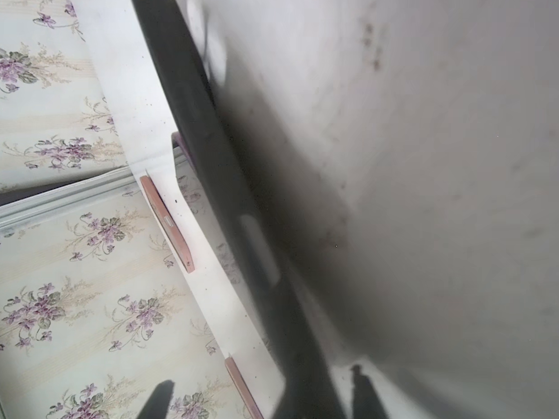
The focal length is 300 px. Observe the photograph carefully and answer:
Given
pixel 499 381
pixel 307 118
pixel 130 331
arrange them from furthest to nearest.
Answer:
pixel 130 331
pixel 307 118
pixel 499 381

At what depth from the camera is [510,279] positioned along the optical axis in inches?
1.82

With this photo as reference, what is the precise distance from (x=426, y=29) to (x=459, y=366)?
0.066 m

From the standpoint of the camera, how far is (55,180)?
2.712ft

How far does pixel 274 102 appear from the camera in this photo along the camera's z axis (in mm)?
92

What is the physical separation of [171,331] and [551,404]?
81.6 cm

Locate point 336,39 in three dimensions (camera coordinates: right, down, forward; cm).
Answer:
(1.2, -3.2, 6.2)

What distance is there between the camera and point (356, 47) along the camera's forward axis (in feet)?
0.189

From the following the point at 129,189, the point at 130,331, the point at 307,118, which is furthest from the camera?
the point at 129,189

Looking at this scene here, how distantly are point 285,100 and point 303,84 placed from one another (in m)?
0.011

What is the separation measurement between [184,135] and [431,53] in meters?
0.073

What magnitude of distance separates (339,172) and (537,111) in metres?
0.046

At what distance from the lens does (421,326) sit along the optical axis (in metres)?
0.071

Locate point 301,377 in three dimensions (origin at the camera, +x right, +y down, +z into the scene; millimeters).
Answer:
(6, 41, 78)

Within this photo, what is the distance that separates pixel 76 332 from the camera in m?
0.735

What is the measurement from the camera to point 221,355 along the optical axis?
0.761 metres

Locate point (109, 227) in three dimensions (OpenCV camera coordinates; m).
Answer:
(-0.415, 0.044, 0.831)

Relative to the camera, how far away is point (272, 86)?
90 mm

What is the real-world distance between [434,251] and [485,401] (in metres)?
0.035

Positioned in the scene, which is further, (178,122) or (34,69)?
(34,69)

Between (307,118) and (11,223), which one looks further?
(11,223)

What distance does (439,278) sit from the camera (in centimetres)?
6.0

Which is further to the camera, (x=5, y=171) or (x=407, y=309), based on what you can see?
(x=5, y=171)
